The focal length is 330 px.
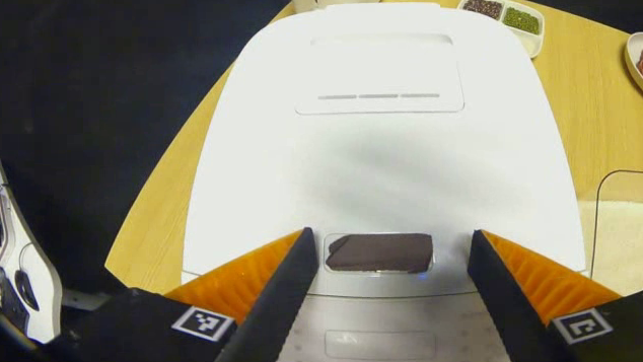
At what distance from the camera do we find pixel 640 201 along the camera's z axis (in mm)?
264

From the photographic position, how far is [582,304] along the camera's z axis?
0.257 ft

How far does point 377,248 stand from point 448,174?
0.06 meters

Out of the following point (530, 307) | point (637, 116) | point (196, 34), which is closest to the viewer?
point (530, 307)

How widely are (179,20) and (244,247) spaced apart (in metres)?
0.75

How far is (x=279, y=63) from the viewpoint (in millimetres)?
225

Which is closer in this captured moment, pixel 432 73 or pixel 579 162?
pixel 432 73

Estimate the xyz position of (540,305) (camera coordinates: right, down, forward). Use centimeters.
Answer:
(6.9, 5.5, 8.7)

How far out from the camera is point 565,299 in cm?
8.5

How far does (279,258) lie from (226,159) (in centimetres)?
8.4

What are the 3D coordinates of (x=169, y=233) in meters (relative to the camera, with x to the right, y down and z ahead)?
(-0.209, 0.090, 0.405)

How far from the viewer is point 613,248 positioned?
253 millimetres

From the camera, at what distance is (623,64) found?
0.35m

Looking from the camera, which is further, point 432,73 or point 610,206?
point 610,206

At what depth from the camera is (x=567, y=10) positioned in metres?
0.48

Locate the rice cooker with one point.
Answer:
[382,135]

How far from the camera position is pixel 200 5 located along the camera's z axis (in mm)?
666

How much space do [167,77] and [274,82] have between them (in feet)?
2.30
